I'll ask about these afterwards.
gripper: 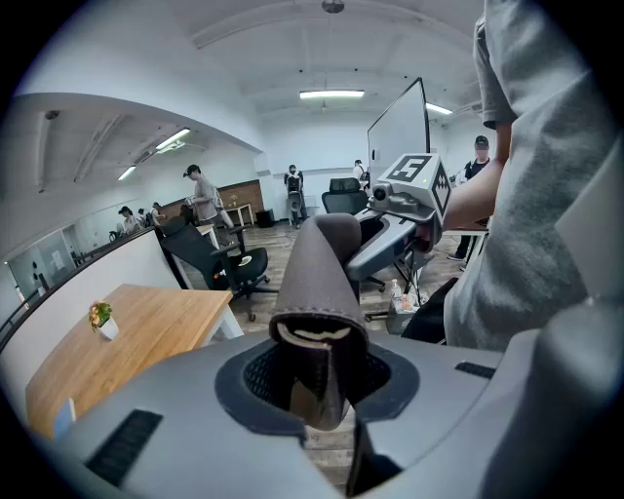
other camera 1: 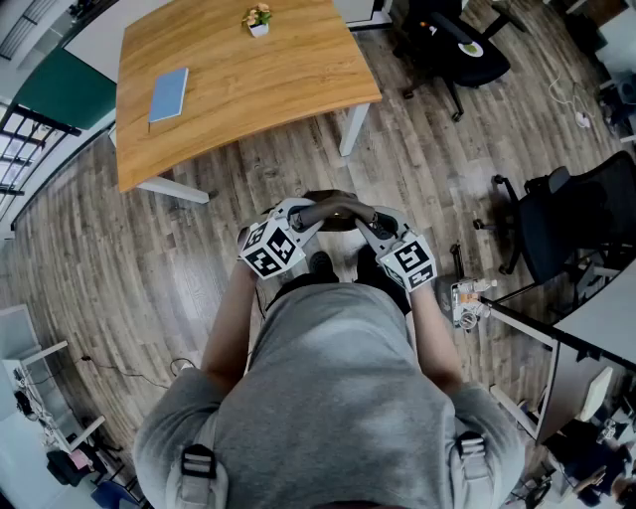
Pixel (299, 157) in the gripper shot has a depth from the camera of 3.65 metres.
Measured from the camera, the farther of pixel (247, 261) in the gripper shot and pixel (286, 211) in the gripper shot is pixel (286, 211) in the gripper shot.
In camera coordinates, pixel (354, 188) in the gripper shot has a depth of 1.52 metres.
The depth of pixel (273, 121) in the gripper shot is 3.21 metres.
